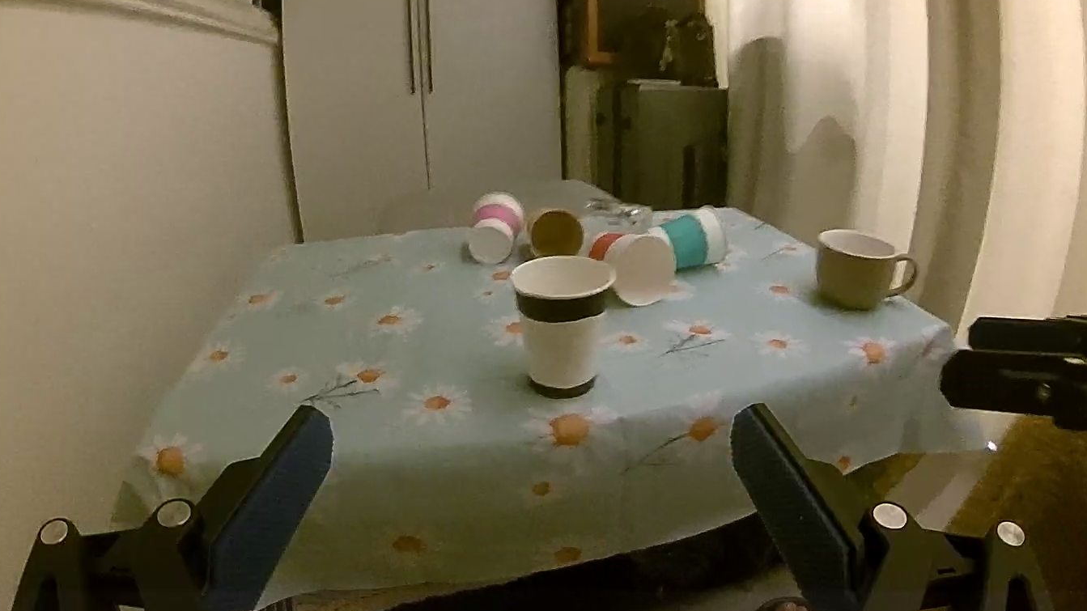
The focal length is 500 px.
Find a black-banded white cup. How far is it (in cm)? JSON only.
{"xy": [561, 294], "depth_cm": 34.6}
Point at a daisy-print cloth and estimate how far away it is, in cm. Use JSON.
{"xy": [461, 477], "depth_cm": 32.0}
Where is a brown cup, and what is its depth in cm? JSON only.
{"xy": [857, 265], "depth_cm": 44.3}
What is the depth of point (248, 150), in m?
1.281
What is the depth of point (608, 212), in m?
0.633
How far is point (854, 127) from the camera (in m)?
1.033
